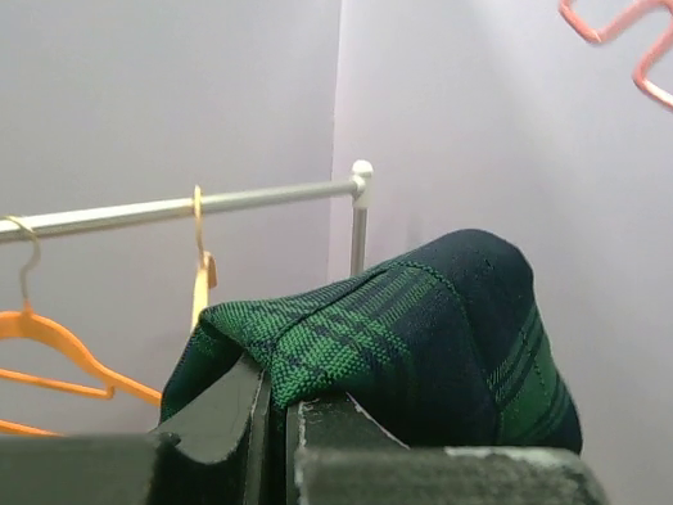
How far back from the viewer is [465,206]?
756 millimetres

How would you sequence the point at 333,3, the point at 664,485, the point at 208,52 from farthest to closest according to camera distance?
the point at 333,3, the point at 208,52, the point at 664,485

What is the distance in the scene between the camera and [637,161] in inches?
22.90

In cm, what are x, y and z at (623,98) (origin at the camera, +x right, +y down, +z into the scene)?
(32.8, -17.6, 58.3)

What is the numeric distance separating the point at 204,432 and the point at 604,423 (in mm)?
705

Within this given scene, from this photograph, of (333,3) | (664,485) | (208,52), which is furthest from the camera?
(333,3)

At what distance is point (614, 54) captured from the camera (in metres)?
0.58

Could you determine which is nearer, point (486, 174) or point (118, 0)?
point (118, 0)

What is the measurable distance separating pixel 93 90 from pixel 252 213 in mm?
323

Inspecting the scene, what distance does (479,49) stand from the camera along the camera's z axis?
2.272ft

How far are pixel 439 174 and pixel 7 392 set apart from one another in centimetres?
70.0

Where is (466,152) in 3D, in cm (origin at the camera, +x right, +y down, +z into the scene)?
(18.9, -14.5, 73.6)

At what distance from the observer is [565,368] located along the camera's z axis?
0.68 meters

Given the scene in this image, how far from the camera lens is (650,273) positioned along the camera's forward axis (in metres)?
0.59

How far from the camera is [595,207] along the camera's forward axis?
0.62m

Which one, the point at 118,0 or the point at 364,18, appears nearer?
the point at 118,0

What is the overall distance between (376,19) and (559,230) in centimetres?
42.9

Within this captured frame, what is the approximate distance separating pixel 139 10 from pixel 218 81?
14.1cm

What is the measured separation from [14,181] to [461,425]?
25.43 inches

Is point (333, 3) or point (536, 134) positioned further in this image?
point (333, 3)

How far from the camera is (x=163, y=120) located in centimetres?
69.2

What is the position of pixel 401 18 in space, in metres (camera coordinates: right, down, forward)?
(0.098, -0.355, 0.765)

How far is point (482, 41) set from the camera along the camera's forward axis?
0.69 m
